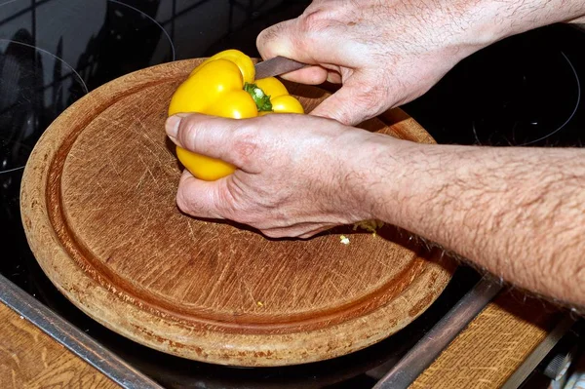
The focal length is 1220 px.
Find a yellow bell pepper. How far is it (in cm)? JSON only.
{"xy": [227, 101], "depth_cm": 79.4}
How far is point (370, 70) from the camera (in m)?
0.80
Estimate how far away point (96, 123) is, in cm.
85.3
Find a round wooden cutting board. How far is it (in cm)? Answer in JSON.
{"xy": [196, 258], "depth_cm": 78.4}
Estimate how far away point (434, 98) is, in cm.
93.5
